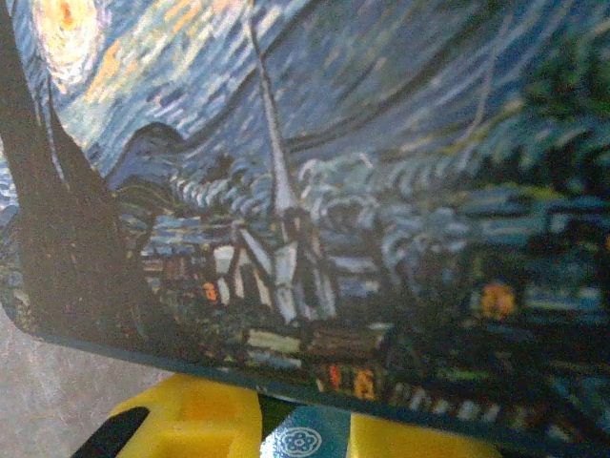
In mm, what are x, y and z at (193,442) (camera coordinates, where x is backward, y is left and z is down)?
(-55, 17, 32)

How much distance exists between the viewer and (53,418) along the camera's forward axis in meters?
0.292

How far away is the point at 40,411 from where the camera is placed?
0.305 metres

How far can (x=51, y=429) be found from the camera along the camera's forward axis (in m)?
0.298

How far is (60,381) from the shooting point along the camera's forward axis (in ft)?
0.897

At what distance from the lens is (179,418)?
0.060 metres

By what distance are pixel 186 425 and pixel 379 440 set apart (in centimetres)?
3.1

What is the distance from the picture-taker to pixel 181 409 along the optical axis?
0.063m

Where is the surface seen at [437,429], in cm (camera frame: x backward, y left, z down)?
(-5.7, -2.0, 3.1)

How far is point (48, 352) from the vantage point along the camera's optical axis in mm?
277

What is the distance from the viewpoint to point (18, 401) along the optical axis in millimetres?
329

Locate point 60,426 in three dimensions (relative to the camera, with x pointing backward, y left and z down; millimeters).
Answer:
(-287, 193, 156)

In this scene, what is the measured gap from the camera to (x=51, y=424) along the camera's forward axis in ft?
0.972
